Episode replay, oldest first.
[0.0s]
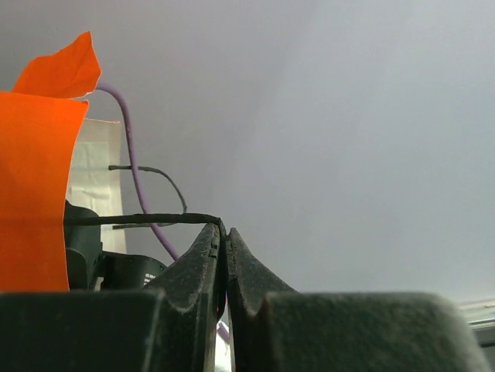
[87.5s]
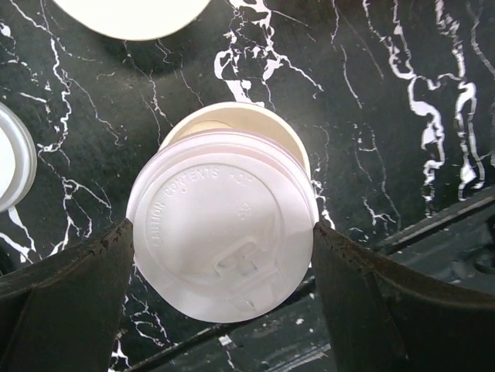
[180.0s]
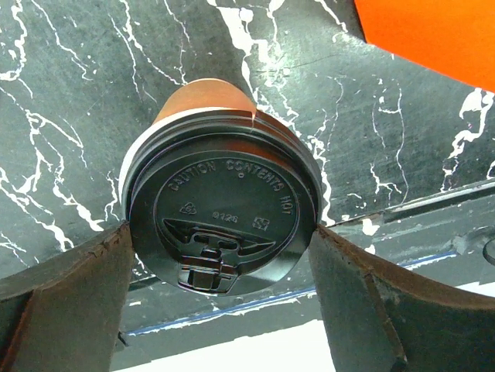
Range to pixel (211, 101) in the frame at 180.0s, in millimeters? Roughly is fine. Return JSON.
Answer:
{"answer_mm": 143}
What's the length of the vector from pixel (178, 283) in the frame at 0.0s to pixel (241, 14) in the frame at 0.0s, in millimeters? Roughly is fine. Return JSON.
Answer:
{"answer_mm": 484}
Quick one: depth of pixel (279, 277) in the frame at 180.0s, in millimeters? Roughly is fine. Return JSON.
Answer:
{"answer_mm": 155}
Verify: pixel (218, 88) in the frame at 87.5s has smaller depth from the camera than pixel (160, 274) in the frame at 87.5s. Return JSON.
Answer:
{"answer": false}
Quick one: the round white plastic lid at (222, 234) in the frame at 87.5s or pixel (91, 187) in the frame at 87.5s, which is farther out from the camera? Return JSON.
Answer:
{"answer": "pixel (91, 187) in the frame at 87.5s"}
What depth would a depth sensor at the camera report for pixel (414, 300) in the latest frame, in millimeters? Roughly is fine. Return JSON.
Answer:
{"answer_mm": 69}
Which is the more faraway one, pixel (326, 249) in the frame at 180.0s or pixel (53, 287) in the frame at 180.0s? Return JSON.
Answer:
{"answer": "pixel (326, 249) in the frame at 180.0s"}
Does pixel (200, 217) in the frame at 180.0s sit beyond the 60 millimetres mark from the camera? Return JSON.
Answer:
{"answer": true}
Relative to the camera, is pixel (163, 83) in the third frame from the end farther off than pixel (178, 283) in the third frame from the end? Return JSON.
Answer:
{"answer": true}
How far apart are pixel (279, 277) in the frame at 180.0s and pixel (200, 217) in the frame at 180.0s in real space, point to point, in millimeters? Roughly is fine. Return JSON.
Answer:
{"answer_mm": 49}
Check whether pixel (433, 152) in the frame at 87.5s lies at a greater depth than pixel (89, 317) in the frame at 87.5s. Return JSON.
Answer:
{"answer": true}
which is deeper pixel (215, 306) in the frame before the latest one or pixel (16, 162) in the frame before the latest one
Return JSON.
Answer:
{"answer": "pixel (16, 162) in the frame before the latest one"}
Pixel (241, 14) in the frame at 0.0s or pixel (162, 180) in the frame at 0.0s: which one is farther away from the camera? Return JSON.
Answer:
{"answer": "pixel (162, 180) in the frame at 0.0s"}
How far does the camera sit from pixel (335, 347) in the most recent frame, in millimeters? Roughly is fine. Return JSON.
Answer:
{"answer_mm": 114}
